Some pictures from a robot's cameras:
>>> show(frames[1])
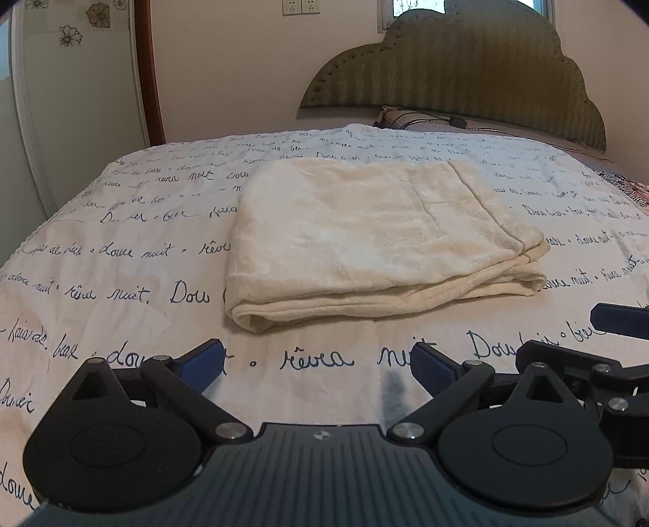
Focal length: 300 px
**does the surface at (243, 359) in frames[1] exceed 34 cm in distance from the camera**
nope

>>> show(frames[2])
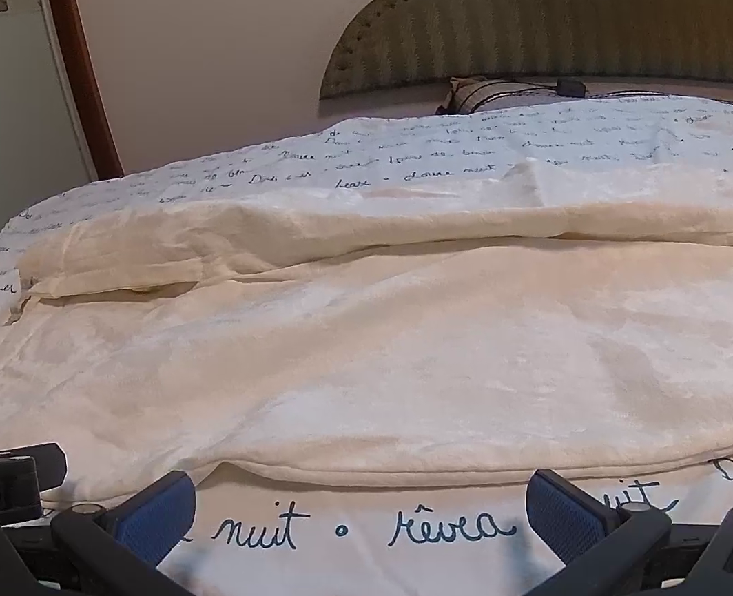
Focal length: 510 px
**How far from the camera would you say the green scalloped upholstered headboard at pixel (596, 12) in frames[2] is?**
Maybe 124.9 cm.

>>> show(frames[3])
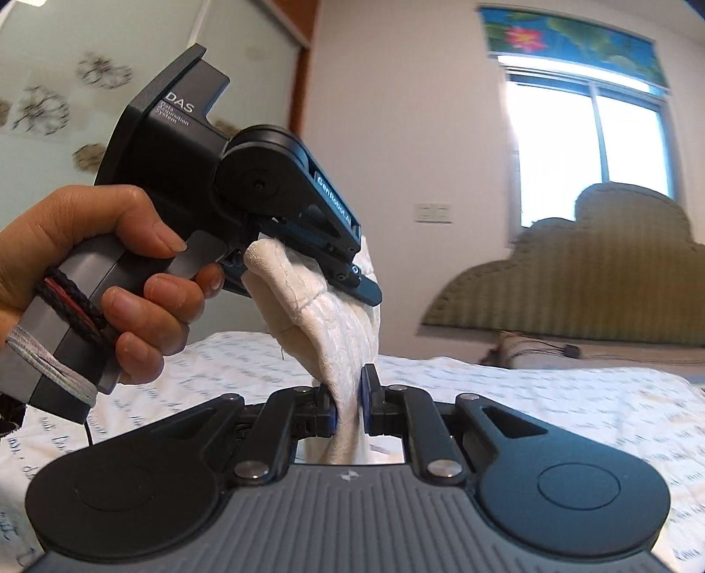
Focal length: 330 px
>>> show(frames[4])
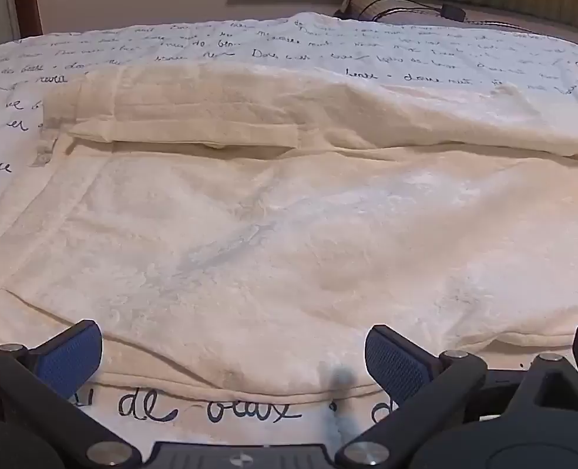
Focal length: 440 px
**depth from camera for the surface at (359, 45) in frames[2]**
Close to 136.4 cm.

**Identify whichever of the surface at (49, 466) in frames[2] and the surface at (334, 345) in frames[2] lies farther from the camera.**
I'd go with the surface at (334, 345) in frames[2].

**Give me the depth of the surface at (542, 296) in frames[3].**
Roughly 131.0 cm from the viewpoint.

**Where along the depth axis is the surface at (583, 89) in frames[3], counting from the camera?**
119.8 cm from the camera.

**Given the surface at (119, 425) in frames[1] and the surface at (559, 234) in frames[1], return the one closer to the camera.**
Going with the surface at (119, 425) in frames[1].

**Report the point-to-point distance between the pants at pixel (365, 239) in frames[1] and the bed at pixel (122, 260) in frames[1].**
It's about 23.9 cm.

